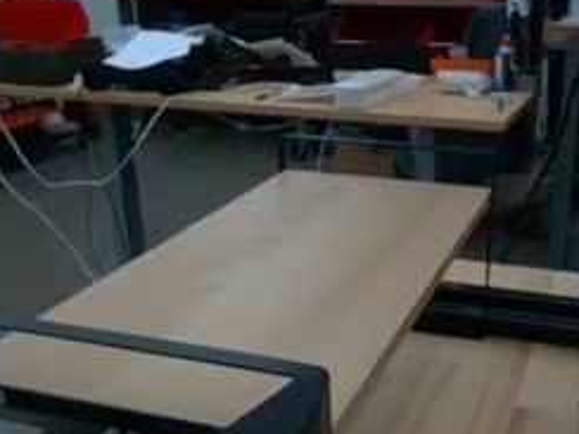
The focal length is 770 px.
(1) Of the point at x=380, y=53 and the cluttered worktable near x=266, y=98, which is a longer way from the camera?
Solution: The point at x=380, y=53.
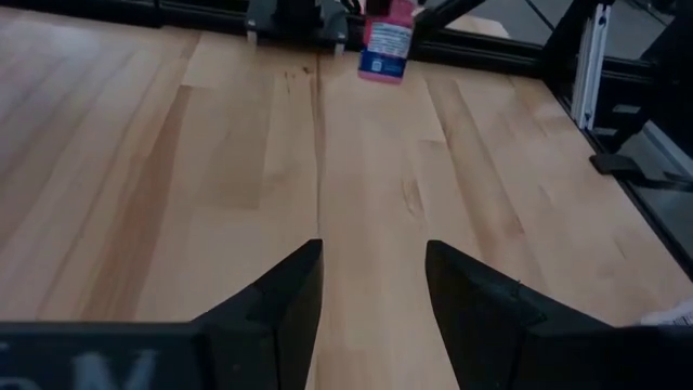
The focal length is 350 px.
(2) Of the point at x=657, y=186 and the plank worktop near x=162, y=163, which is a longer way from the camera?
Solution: The point at x=657, y=186.
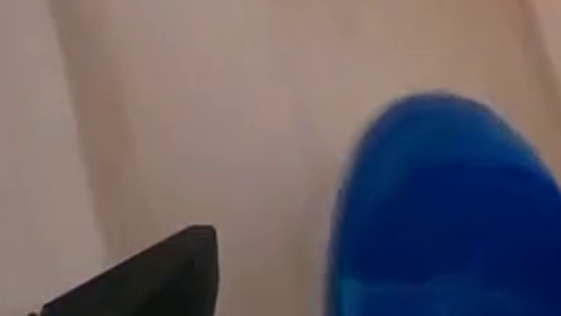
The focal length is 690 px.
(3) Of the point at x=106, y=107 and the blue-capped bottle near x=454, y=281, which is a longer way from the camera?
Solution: The point at x=106, y=107.
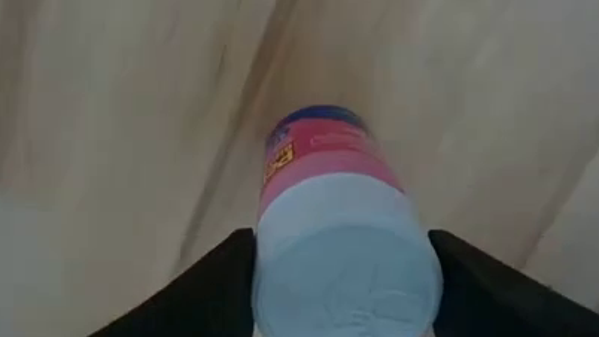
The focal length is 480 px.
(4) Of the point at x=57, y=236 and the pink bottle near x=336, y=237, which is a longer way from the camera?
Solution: The point at x=57, y=236.
